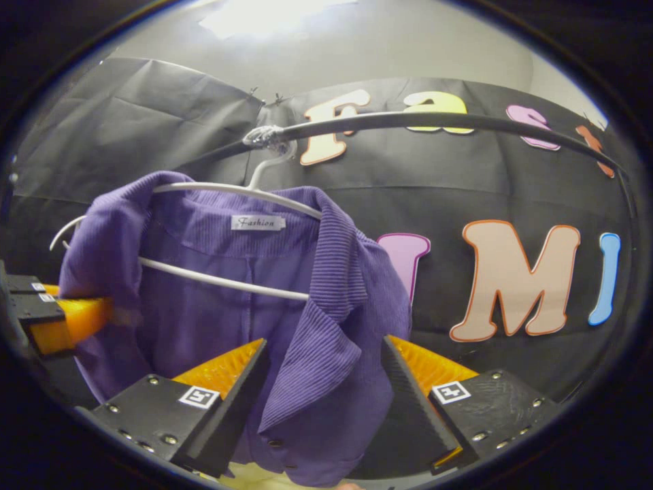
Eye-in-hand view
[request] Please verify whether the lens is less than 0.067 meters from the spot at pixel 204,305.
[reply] no
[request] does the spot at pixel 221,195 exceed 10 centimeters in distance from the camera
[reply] yes
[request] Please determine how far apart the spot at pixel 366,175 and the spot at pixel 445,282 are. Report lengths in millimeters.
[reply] Straight line: 375 millimeters.
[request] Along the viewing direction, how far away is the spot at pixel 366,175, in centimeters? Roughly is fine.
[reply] I'd estimate 57 centimeters.
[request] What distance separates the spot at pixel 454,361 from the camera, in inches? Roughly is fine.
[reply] It's 15 inches away.
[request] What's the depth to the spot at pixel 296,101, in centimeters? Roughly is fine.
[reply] 81 centimeters or so.
